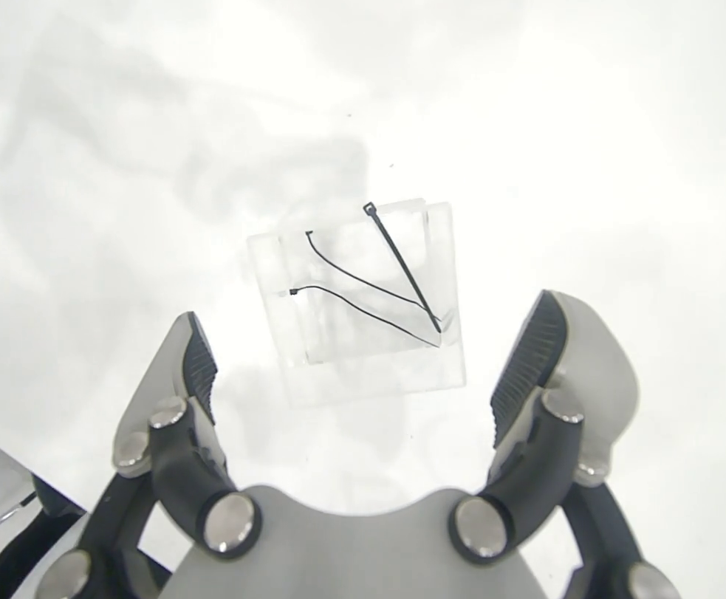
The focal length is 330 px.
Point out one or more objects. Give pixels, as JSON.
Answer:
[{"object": "clear plastic tray", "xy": [439, 370]}]

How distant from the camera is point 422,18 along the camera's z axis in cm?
15.5

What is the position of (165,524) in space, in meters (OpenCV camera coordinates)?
(-0.150, 0.170, 0.253)

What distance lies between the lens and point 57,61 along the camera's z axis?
6.39 inches

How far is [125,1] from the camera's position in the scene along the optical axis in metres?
0.155

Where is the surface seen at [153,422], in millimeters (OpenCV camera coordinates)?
(-50, 30, 79)

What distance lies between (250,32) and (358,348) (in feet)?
0.586

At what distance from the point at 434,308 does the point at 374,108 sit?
115mm

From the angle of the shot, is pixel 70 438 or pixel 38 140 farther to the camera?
pixel 70 438

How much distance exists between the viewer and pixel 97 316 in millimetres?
204

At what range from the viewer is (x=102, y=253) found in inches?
7.55

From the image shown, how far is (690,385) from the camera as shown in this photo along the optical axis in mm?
210

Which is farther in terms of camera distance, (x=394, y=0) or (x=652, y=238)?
(x=652, y=238)

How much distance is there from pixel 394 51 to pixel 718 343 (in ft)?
0.819

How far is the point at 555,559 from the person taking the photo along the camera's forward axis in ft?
0.837

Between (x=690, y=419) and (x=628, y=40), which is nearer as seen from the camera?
(x=628, y=40)

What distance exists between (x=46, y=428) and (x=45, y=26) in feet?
0.799

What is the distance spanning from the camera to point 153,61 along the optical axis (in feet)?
0.533
